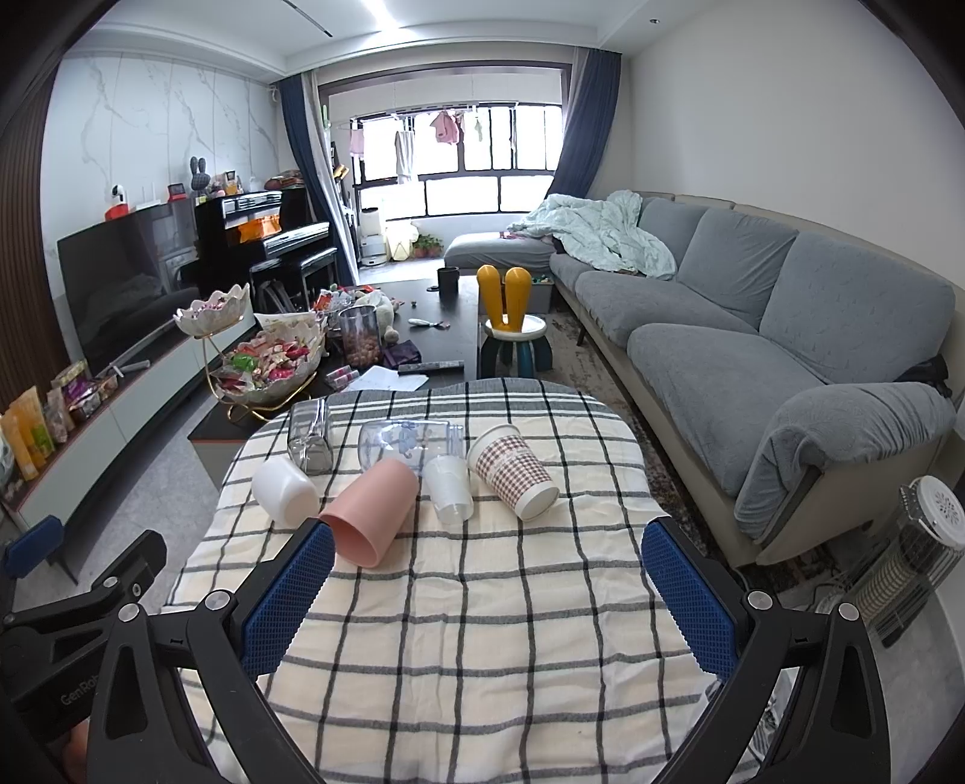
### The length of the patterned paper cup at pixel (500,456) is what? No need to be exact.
It comes to about 11 centimeters.

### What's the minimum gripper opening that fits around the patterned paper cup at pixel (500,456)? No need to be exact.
It measures about 6 centimeters.

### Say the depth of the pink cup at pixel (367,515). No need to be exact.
Estimated at 32 centimeters.

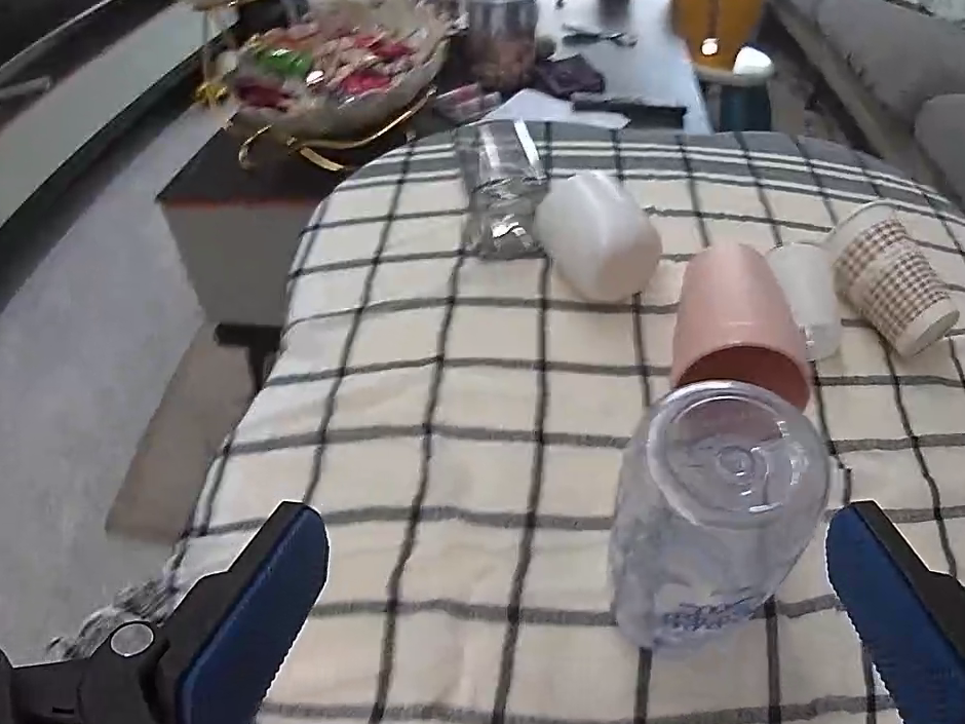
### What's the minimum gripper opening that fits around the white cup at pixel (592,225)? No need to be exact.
It measures about 9 centimeters.

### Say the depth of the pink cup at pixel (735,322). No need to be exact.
Estimated at 30 centimeters.

